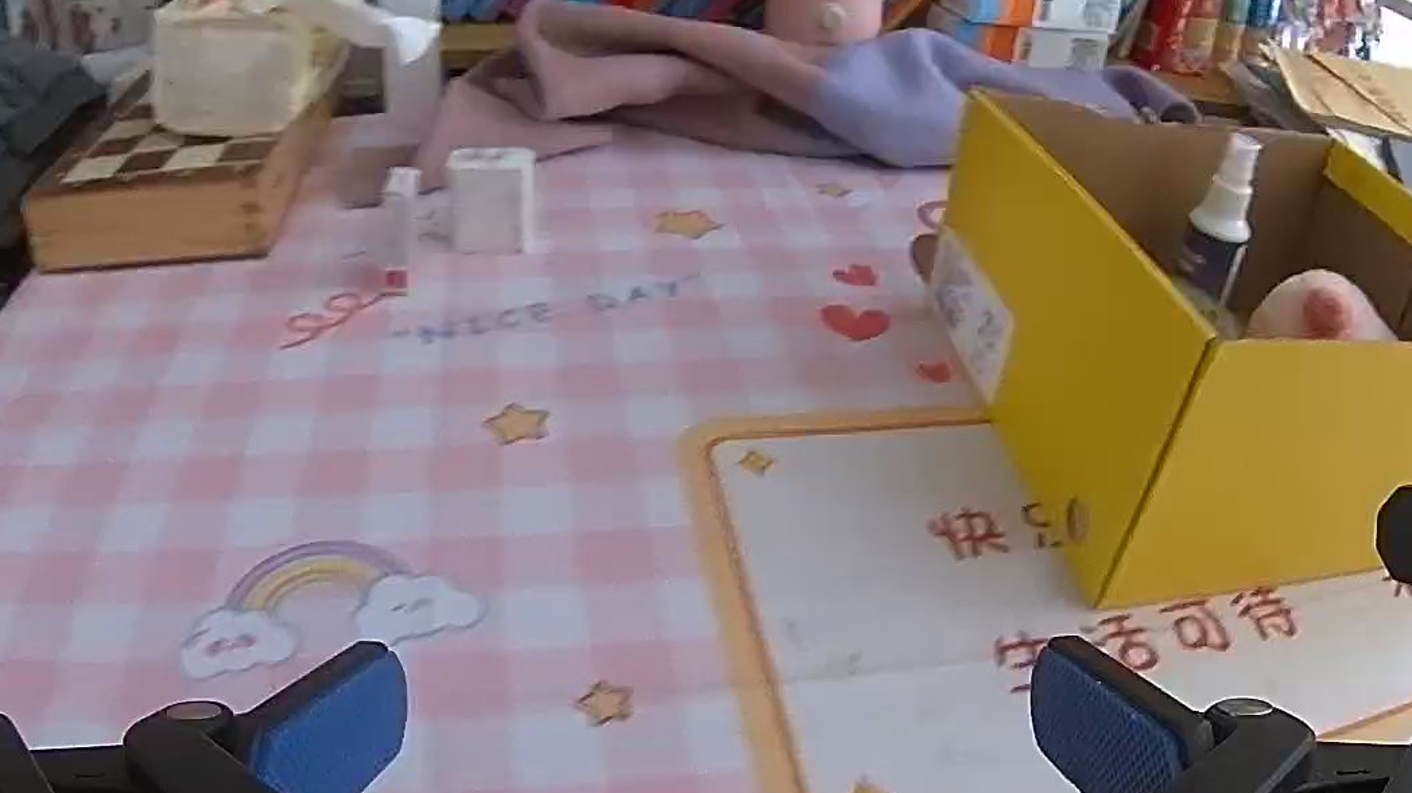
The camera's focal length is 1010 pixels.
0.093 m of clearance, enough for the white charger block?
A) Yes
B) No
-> A)
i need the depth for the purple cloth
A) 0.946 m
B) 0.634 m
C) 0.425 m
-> B)
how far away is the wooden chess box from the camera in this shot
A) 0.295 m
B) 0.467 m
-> B)
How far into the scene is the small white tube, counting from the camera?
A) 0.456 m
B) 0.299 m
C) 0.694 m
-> A)
